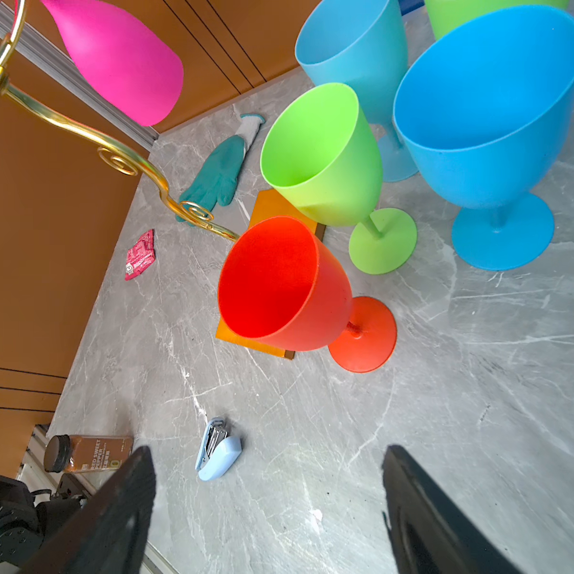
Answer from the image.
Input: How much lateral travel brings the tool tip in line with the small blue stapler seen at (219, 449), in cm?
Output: Looks like 5.1cm to the left.
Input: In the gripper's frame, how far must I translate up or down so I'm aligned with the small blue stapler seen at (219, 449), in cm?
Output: The gripper should go 23.5cm down.
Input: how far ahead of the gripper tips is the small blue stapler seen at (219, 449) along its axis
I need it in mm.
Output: It's 180mm.
